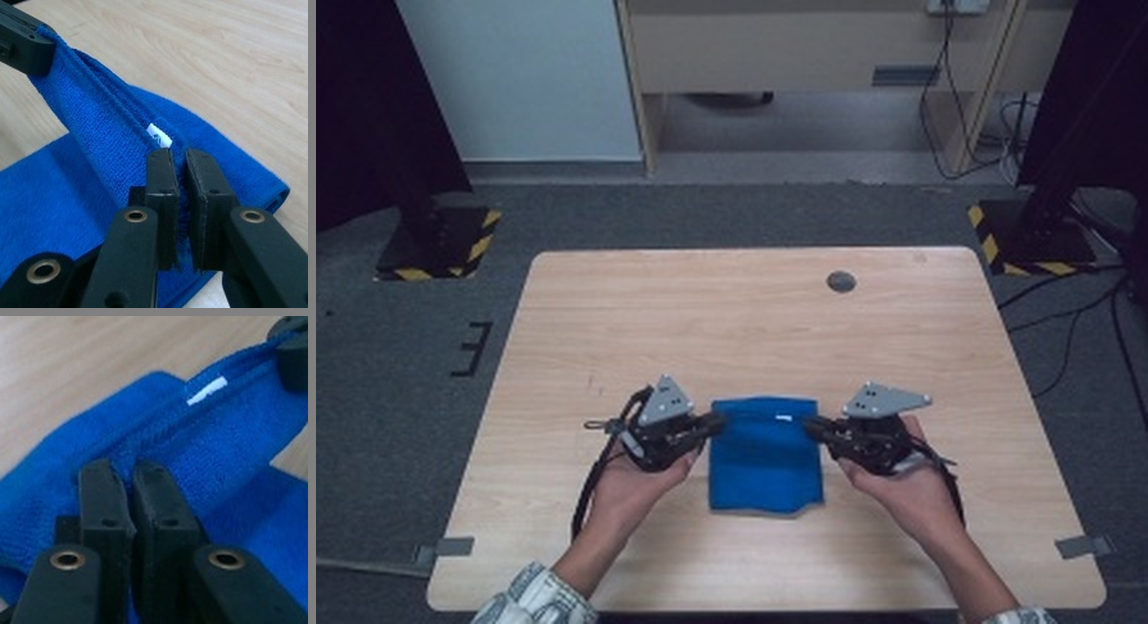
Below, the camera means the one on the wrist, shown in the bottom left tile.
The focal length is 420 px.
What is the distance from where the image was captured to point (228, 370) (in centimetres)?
17.1

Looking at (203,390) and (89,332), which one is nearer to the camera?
(203,390)

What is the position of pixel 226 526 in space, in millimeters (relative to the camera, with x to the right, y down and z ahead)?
(33, 27, 210)

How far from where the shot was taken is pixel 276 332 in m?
0.183

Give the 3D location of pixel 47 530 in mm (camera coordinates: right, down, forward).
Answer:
(-44, 25, 167)

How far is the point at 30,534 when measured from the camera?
16.4cm

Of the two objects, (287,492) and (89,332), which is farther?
(89,332)

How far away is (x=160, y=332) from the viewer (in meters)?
0.324

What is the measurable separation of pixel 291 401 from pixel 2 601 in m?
0.143

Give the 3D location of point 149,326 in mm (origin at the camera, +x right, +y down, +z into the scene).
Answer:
(-5, -111, 327)

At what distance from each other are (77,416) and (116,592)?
0.562 feet

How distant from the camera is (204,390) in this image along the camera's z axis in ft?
0.537

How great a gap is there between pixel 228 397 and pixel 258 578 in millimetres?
106

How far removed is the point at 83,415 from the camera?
0.237 m

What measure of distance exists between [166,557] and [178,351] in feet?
0.837

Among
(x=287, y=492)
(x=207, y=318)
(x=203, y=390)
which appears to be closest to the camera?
(x=203, y=390)

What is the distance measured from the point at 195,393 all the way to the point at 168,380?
0.110m

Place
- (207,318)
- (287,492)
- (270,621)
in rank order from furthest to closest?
(207,318), (287,492), (270,621)

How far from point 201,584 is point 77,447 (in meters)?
0.157

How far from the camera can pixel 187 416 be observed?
6.07 inches

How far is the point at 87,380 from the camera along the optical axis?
0.886 ft

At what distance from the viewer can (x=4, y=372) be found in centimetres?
26.0

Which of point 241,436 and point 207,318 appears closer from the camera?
point 241,436
